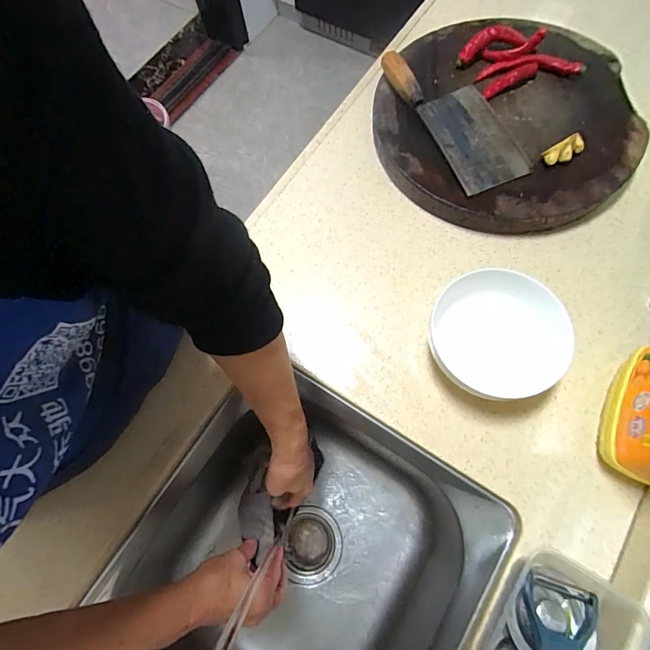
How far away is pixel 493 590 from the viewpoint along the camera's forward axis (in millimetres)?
408

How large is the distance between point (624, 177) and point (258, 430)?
2.089 feet

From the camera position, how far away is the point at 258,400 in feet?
1.270

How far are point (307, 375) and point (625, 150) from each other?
1.708ft

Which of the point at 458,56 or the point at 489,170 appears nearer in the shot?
the point at 489,170

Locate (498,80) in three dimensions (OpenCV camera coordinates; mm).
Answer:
(255, -358, 561)

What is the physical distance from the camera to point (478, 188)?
0.517m

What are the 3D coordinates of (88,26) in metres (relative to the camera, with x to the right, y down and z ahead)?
(-0.096, -0.120, 0.155)

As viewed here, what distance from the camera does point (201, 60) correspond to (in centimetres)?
214.1

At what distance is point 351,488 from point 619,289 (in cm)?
48.3

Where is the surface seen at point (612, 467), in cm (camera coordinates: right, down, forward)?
(32.0, 15.9, 42.6)

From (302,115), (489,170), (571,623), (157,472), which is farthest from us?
(302,115)

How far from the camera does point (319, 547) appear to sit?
64.7 cm

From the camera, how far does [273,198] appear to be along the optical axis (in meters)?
0.574

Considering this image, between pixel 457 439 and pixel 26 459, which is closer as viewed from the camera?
pixel 26 459

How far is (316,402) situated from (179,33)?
2.439 m

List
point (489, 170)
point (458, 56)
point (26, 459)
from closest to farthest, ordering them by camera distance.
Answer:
1. point (26, 459)
2. point (489, 170)
3. point (458, 56)

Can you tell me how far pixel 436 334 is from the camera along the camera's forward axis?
430mm

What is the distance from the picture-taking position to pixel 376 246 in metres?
0.538

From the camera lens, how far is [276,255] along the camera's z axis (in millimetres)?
538

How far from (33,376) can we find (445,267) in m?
0.469

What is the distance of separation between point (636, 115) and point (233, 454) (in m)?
0.780

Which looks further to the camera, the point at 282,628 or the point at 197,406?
the point at 282,628
